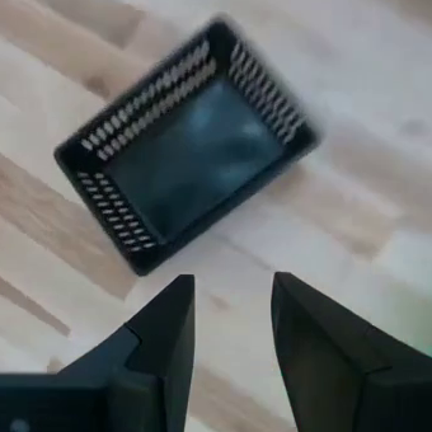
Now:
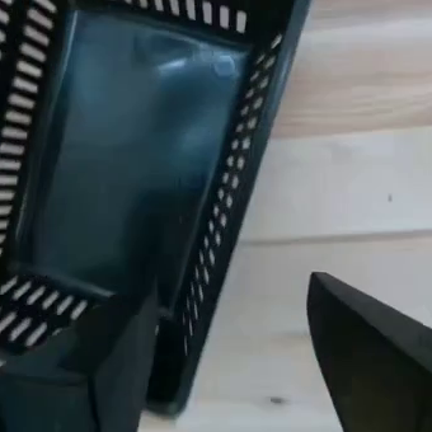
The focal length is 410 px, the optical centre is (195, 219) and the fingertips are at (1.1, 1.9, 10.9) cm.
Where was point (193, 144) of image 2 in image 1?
[229, 177]
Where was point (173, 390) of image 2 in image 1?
[145, 265]
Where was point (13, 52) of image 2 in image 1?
[181, 82]
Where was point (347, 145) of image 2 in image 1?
[295, 222]
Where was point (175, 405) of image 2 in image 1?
[143, 272]
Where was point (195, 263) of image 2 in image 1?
[192, 223]
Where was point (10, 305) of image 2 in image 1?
[97, 185]
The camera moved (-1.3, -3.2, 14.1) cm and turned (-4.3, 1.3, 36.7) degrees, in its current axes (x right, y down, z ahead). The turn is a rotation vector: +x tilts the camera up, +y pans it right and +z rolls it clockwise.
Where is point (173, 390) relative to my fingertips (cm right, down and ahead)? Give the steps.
Match in image 1: (145, 265)
Lens distortion: small
With the camera's turn undone = (145, 265) rotated by (4.3, -1.3, -36.7) degrees = (164, 260)
Disparity in y = 260 − 390 = -130 px
Pixels from centre = 260 − 219 = 41 px
Depth = (focal length × move down − pixels from centre × move ahead) ÷ disparity = (410 × (-3.2) − 41 × 14.1) ÷ (-130) = (-1312 − 578.1) ÷ (-130) = -1890.1 ÷ (-130) = 14.5 cm
Right of the camera = (x − centre x) × depth ÷ focal length = (173 − 195) × 14.5 ÷ 410 = -0.8 cm
Down from the camera = (y − centre y) × depth ÷ focal length = (390 − 219) × 14.5 ÷ 410 = 6.0 cm
From the fingertips = (right, down, depth) − fingertips = (-0.8, 6.0, 14.5) − (1.1, 1.9, 10.9) = (-1.9, 4.1, 3.6) cm
Would the fingertips close on that exact spot? no
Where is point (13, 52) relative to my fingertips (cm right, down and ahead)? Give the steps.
Match in image 1: (181, 82)
Lens distortion: small
With the camera's turn undone = (181, 82) rotated by (4.3, -1.3, -36.7) degrees = (81, 88)
Disparity in x = 81 − 13 = 68 px
Pixels from centre = 81 − 195 = -114 px
Depth = (focal length × move right − pixels from centre × move ahead) ÷ disparity = (410 × (-1.3) − (-114) × 14.1) ÷ 68 = (-533 − (-1607.4)) ÷ 68 = 1074.4 ÷ 68 = 15.8 cm
Right of the camera = (x − centre x) × depth ÷ focal length = (13 − 195) × 15.8 ÷ 410 = -7.0 cm
Down from the camera = (y − centre y) × depth ÷ focal length = (52 − 219) × 15.8 ÷ 410 = -6.4 cm
From the fingertips = (right, down, depth) − fingertips = (-7.0, -6.4, 15.8) − (1.1, 1.9, 10.9) = (-8.1, -8.3, 4.9) cm
Would the fingertips close on that exact spot? no
